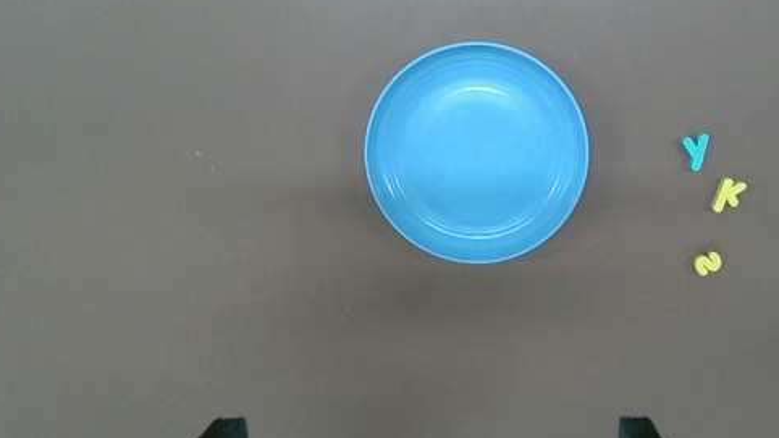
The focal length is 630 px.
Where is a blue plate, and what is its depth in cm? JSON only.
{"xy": [479, 154], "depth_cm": 56.9}
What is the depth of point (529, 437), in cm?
64.0
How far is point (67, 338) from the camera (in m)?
0.62
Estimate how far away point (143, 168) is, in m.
0.58
